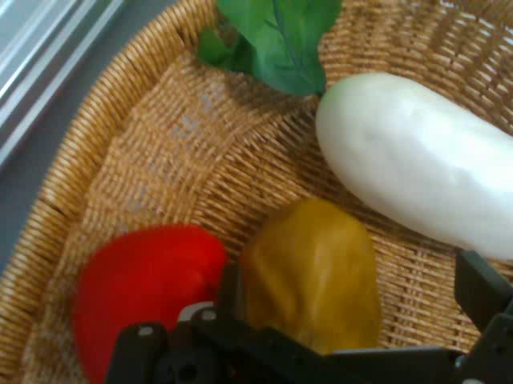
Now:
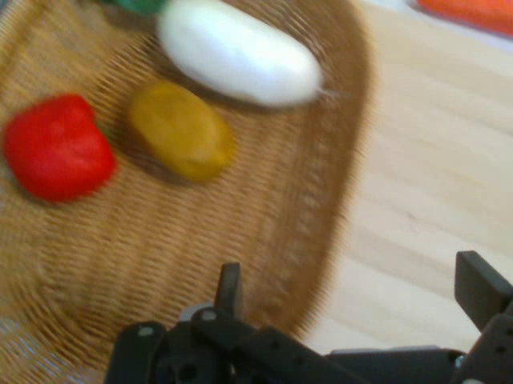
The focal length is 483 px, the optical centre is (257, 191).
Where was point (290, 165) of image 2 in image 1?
hidden
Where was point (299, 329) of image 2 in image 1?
out of view
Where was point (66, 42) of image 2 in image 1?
[173, 127]
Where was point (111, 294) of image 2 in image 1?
out of view
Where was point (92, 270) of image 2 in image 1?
out of view
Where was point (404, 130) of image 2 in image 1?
out of view
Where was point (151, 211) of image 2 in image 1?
out of view
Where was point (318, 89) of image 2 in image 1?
out of view
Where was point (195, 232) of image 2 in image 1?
out of view
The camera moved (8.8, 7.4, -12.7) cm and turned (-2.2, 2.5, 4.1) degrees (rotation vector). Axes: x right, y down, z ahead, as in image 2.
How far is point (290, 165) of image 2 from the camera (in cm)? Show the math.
Same point in image 1: hidden, so can't triangulate
Estimated depth ≈ 37.1 cm
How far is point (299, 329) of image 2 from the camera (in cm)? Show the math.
Same point in image 1: out of view, so can't triangulate
Estimated depth ≈ 29.0 cm
